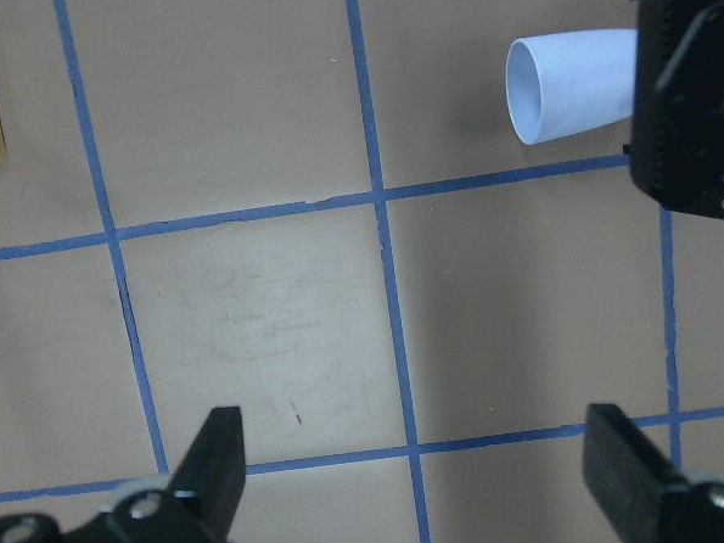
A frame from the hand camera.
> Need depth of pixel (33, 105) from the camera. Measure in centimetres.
49.5 cm.
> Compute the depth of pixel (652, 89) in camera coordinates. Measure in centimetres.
19.9 cm.
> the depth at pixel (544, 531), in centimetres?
54.4 cm.
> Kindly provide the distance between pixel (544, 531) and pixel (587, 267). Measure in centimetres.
26.0 cm.
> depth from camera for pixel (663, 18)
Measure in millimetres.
194 mm.
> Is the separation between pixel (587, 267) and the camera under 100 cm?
Yes.
